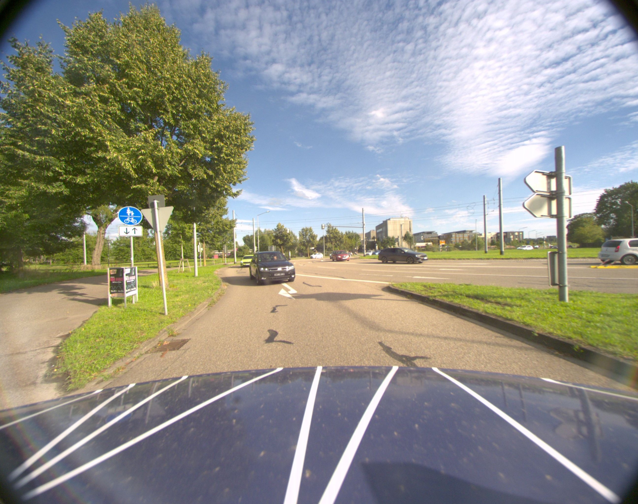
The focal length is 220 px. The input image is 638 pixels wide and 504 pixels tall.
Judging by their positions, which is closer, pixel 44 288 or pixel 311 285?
pixel 311 285

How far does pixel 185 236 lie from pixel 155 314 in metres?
14.4

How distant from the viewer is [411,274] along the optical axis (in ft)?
42.8

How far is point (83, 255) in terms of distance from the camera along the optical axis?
52476 mm

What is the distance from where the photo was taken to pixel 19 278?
1679cm

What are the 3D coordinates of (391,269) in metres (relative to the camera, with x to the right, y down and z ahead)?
(5.03, 1.08, 15.82)

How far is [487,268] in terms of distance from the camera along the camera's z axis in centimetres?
1408

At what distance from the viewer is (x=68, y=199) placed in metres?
7.25

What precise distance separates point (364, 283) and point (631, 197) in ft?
292

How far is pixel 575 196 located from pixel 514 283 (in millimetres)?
5351

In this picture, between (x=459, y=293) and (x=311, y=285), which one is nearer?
(x=459, y=293)

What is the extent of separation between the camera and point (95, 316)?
21.1 ft

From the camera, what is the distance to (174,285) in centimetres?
1199

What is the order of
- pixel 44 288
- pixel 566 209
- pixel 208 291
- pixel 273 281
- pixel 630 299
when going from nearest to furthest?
1. pixel 566 209
2. pixel 630 299
3. pixel 208 291
4. pixel 273 281
5. pixel 44 288

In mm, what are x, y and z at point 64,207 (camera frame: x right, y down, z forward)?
(-8632, -1602, 7571)

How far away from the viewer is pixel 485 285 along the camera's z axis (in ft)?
29.8

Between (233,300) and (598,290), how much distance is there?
12.4 meters

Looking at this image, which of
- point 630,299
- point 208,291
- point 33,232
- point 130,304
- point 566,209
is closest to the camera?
point 566,209

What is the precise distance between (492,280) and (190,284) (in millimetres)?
15097

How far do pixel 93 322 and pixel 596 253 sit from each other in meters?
23.2

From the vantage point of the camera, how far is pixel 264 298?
835cm

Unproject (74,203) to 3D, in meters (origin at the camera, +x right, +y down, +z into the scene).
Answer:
(-8.59, -1.77, 7.83)

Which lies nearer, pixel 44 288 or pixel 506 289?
pixel 506 289
